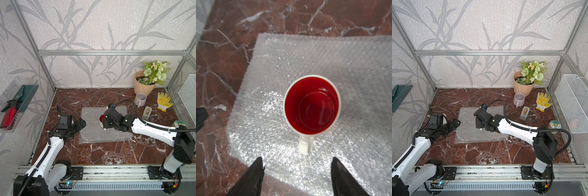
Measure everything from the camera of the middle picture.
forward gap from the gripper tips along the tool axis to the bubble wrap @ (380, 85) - 140 mm
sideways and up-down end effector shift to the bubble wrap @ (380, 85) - right: 162 mm and up: 15 mm
